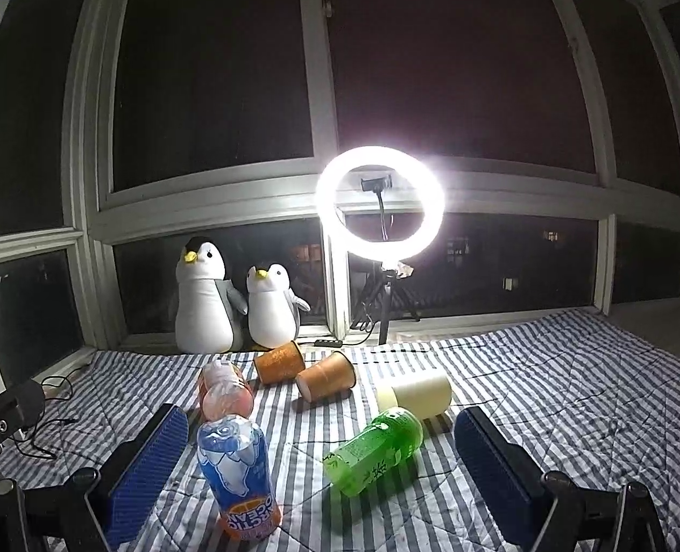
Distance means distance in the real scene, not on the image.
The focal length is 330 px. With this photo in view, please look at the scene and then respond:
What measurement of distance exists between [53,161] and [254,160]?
2.064 ft

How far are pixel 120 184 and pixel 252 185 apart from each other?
1.389ft

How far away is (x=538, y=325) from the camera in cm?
71.6

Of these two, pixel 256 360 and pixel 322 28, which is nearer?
pixel 256 360

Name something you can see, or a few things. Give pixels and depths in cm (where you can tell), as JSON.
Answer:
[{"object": "glossy label", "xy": [374, 451], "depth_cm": 32.8}, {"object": "blue-and-orange clear plastic bottle-shaped cup", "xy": [240, 478]}, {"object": "cream cylindrical cup", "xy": [417, 394], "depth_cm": 43.8}, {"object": "tripod", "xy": [379, 209], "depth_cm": 78.1}, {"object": "striped quilted bedspread", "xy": [559, 397], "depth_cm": 45.4}, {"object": "pinkish-orange clear plastic bottle", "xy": [224, 392]}]

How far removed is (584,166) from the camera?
826 mm

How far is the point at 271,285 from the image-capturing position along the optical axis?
768mm

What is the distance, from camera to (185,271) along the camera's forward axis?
74.0 cm

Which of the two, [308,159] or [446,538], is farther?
[308,159]

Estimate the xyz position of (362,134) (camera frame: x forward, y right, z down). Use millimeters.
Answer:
(805, 62, -367)

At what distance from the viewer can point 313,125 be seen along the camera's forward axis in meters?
0.768

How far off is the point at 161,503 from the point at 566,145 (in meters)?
1.278

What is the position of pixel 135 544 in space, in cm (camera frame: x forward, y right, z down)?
(21.3, -21.5, 28.0)

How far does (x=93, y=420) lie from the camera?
0.444 metres

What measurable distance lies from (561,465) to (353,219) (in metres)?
0.692

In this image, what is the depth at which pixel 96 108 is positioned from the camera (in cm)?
71.3

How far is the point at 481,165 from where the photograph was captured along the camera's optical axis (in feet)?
2.679

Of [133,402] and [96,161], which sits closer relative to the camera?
[133,402]
